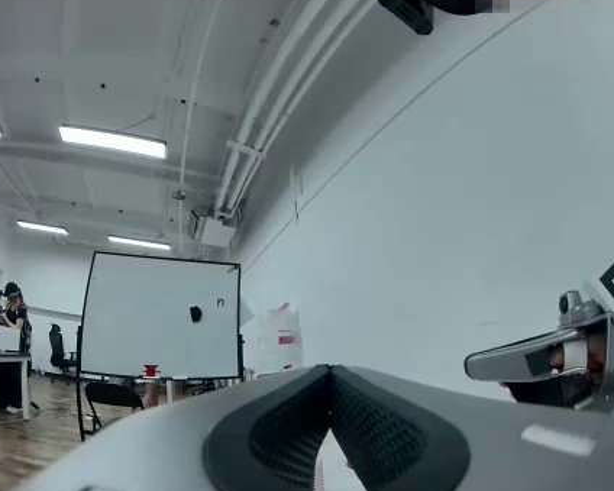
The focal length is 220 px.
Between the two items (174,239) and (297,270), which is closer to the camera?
(297,270)

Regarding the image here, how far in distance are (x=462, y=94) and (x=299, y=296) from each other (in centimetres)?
157.5

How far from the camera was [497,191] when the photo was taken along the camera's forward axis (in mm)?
577

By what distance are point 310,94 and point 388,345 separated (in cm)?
257.2

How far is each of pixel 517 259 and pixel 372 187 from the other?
78.4 centimetres

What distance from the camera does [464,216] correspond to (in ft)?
2.213

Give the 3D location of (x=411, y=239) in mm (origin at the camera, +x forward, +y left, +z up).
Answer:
(862, -442, 30)

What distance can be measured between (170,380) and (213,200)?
281.5 centimetres

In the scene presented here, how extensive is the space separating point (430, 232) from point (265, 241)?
1.999m

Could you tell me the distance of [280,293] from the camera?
1.957m

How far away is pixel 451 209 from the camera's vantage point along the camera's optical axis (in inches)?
28.55

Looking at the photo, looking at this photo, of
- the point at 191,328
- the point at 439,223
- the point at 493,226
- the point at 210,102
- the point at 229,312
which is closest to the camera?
the point at 493,226

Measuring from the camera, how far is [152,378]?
1.183 metres

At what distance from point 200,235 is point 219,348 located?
101.57 inches

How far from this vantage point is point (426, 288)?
2.492 ft

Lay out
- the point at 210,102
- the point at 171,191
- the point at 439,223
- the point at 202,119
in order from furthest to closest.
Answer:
the point at 171,191
the point at 202,119
the point at 210,102
the point at 439,223

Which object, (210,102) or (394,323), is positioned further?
(210,102)

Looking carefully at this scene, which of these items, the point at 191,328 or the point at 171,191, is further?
the point at 171,191

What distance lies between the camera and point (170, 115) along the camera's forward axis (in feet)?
7.346

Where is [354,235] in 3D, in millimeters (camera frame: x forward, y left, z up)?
(1202, -262, 59)

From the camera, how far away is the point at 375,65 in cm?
133.5

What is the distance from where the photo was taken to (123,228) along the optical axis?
3813 millimetres

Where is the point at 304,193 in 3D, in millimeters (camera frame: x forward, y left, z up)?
(1843, 21, 444)
